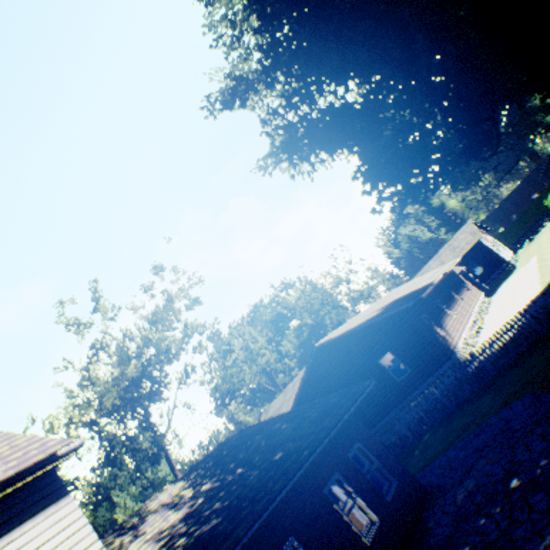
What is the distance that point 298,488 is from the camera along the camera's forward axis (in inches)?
496

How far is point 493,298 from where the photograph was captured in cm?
4531

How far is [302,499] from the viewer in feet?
40.7

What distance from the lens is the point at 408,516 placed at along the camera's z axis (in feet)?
47.6

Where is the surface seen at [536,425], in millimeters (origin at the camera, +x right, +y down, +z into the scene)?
(6761, 3883, 13611)

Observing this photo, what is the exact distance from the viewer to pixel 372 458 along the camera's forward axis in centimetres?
1550

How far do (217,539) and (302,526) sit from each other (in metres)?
3.18

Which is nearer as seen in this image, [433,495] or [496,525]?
[496,525]

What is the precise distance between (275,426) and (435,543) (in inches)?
233

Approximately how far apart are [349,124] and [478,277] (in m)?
30.4

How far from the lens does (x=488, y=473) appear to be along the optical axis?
533 inches

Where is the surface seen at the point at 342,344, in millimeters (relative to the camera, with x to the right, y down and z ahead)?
(3883, 4079, 29394)

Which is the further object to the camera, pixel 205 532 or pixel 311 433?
pixel 311 433

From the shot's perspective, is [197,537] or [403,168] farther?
[403,168]

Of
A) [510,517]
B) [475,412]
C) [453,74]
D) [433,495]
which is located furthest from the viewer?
[453,74]

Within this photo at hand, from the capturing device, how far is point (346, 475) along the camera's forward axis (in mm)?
14182

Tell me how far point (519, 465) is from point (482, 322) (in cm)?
2774

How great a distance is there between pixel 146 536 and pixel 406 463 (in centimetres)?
1325

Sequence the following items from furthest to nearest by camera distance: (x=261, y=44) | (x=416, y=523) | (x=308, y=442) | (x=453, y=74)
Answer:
1. (x=261, y=44)
2. (x=453, y=74)
3. (x=416, y=523)
4. (x=308, y=442)

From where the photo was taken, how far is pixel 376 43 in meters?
25.9

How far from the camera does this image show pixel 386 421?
95.3ft

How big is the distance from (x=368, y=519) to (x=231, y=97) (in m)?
26.4

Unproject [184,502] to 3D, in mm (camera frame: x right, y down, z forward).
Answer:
(-2618, 6235, 12938)
